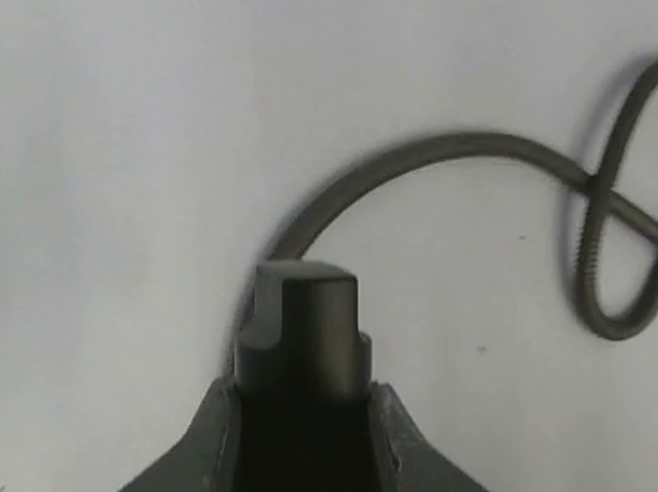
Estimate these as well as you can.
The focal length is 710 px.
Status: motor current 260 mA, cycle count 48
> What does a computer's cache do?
It keeps recently or often used data close at hand so it can be reached faster.
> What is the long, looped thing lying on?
A pale, flat surface
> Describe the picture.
A dark, blocky-ended object is seen close up at the bottom, with a long grey-brown hose or cable curving and looping across a pale surface behind it.
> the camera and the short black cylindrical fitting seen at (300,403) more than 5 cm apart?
Yes.
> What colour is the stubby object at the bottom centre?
Black
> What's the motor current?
The motor current is 260 mA.
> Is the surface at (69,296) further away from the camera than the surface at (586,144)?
No.
